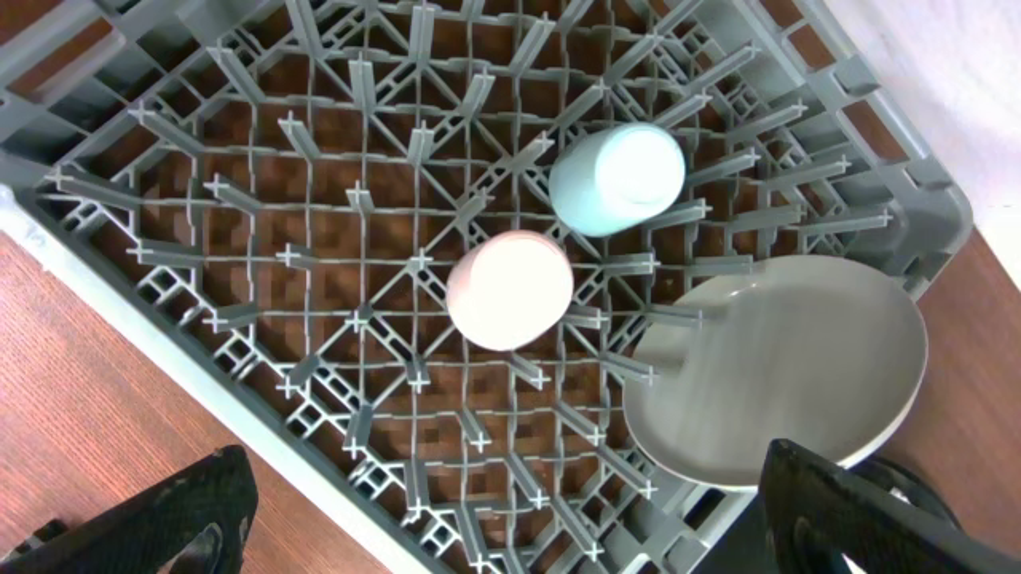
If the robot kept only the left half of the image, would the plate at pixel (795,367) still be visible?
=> no
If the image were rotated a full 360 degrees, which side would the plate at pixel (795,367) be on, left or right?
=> right
